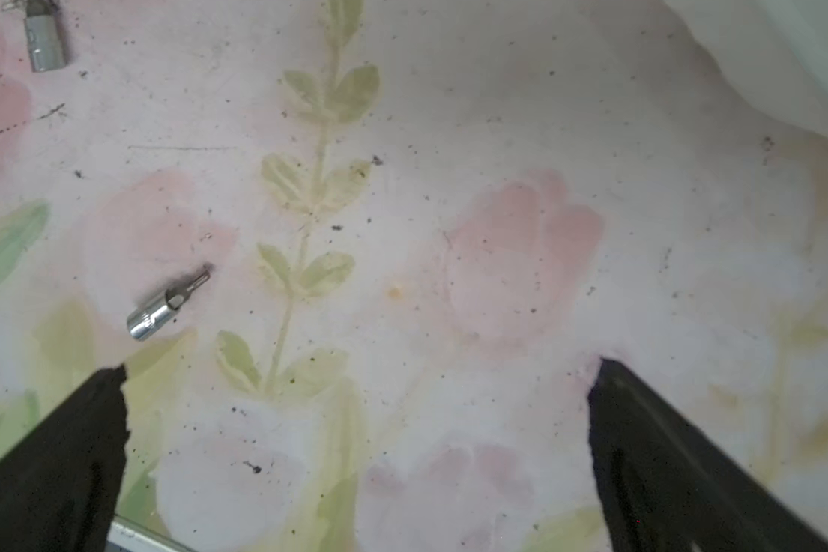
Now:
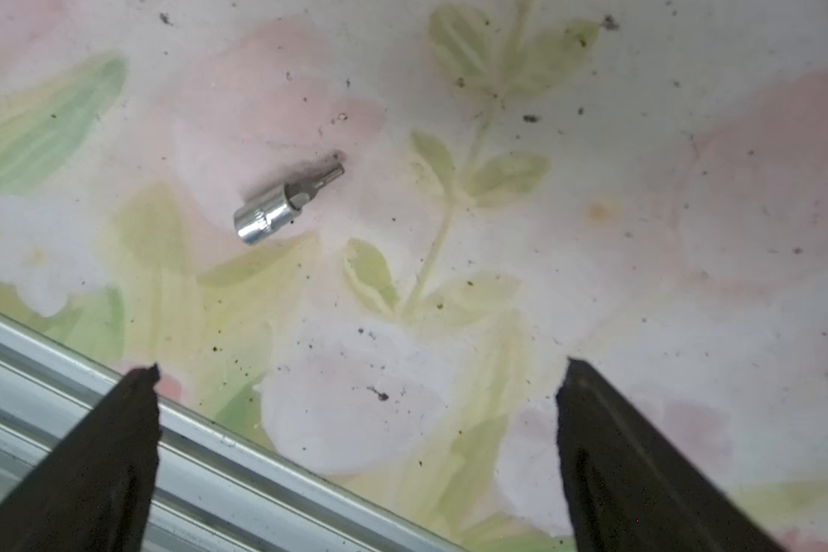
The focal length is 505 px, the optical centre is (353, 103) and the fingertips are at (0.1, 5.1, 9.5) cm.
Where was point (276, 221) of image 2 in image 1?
[159, 319]
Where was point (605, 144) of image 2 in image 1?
[389, 242]
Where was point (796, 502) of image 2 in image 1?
[591, 527]
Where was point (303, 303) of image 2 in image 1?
[186, 390]
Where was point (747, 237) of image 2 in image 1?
[497, 303]
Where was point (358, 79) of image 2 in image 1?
[216, 208]
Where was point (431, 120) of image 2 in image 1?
[269, 234]
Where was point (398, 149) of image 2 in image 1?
[249, 257]
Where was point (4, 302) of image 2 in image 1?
out of view
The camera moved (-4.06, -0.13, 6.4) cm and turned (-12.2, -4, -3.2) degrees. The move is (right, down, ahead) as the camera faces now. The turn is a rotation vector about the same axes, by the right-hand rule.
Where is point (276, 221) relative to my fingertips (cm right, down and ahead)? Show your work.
In image 1: (159, 319)
Lens distortion: small
With the camera's turn undone = (159, 319) rotated by (12.2, 4, 3.2) degrees = (201, 188)
Disparity in x = 201 - 276 = -75 px
Pixels from centre = 201 - 353 = -152 px
Depth = (focal length * move right - pixels from centre * move ahead) / disparity = (505 * (-4.06) - (-152) * 6.4) / (-75) = (-2050.3 - (-972.8)) / (-75) = -1077.5 / (-75) = 14.4 cm
Right of the camera ~ -2.2 cm
Down from the camera ~ 3.1 cm
Offset = (right, down, depth) - fingertips = (-2.2, 3.1, 14.4) - (0.1, 5.1, 9.5) = (-2.3, -2.0, 4.9) cm
Would the fingertips close on that exact spot? no
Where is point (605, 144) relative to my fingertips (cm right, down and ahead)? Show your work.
In image 1: (389, 242)
Lens distortion: small
With the camera's turn undone = (389, 242) rotated by (12.2, 4, 3.2) degrees = (418, 134)
Disparity in x = 418 - 605 = -187 px
Pixels from centre = 418 - 353 = 65 px
Depth = (focal length * move right - pixels from centre * move ahead) / disparity = (505 * (-4.06) - 65 * 6.4) / (-187) = (-2050.3 - 416) / (-187) = -2466.3 / (-187) = 13.2 cm
Right of the camera = (x - centre x) * depth / focal length = (605 - 353) * 13.2 / 505 = 6.6 cm
Down from the camera = (y - centre y) * depth / focal length = (144 - 103) * 13.2 / 505 = 1.1 cm
Offset = (right, down, depth) - fingertips = (6.6, 1.1, 13.2) - (0.1, 5.1, 9.5) = (6.5, -4.0, 3.7) cm
Would the fingertips close on that exact spot? no
